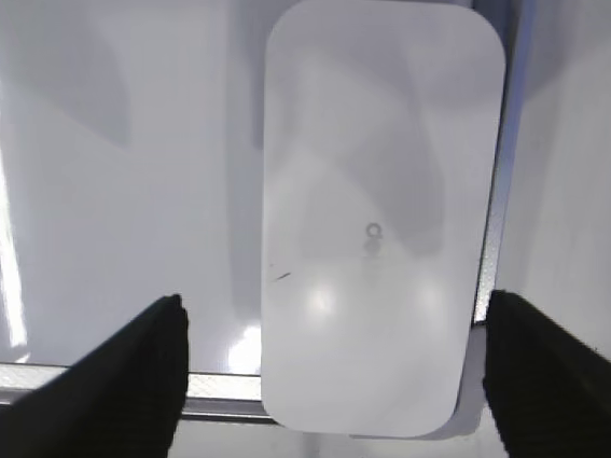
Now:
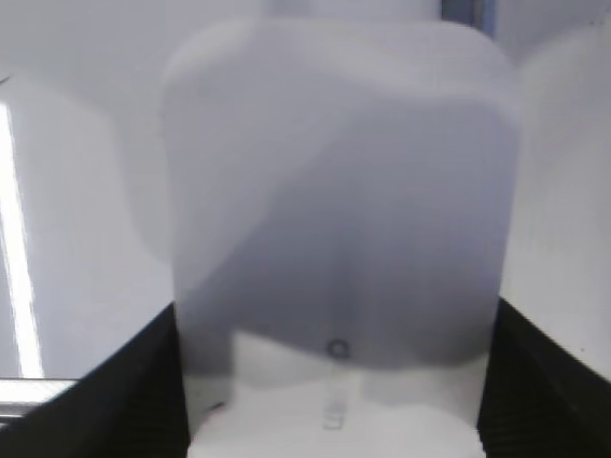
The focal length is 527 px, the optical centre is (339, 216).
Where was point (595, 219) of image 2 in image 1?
out of view
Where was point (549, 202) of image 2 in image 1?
[579, 196]
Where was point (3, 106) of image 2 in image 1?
out of view
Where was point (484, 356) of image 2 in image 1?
on the gripper
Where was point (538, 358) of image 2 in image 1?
on the gripper
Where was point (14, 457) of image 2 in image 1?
on the gripper
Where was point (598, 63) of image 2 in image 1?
out of view
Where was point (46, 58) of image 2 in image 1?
[17, 6]
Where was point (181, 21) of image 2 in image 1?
out of view
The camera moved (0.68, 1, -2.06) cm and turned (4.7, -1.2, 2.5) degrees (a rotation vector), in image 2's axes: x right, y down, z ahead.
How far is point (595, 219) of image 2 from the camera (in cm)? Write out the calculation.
In image 1: out of view, so can't triangulate
Estimated depth ≈ 20.5 cm
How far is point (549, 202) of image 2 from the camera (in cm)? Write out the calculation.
In image 1: (579, 196)
Lens distortion: small
Corrected for the turn = (579, 196) rotated by (-4.7, 1.2, -2.5) degrees = (592, 228)
Shift in x = 592 - 549 = 43 px
Pixels from centre = 592 - 339 = 253 px
Depth = (focal length · move right - pixels from centre · move ahead) / shift = (527 · 0.68 - 253 · (-2.06)) / 43 = (358.36 - (-521.18)) / 43 = 879.54 / 43 = 20.5 cm
